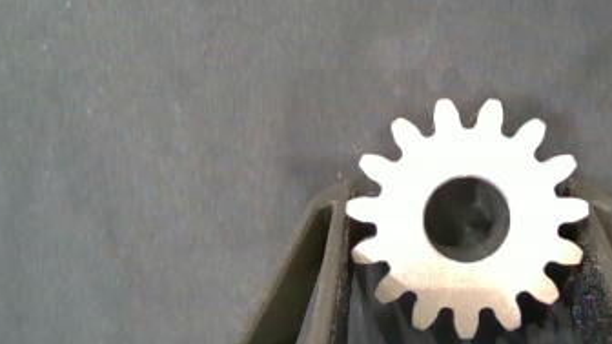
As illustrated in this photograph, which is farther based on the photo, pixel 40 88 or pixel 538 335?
pixel 40 88

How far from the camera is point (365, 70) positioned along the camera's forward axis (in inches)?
4.98

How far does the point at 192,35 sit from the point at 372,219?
0.058 metres

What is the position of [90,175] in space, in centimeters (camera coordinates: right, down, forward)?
(-4.6, 0.1, 13.9)

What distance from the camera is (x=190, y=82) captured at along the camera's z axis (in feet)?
0.440

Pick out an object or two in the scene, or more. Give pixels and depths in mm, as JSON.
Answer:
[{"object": "smaller gear", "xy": [509, 268], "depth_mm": 102}]

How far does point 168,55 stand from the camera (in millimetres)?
135

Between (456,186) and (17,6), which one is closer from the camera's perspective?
(456,186)

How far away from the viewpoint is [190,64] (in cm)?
13.4

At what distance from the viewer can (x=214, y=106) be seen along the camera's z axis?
133mm

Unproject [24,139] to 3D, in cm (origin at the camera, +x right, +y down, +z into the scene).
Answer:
(-6.0, -0.7, 14.1)

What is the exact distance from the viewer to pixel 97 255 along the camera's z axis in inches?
5.47

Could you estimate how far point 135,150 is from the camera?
13.7cm

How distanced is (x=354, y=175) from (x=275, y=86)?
0.025 m

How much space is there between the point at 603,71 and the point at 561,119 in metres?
0.013

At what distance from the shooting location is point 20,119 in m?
0.142
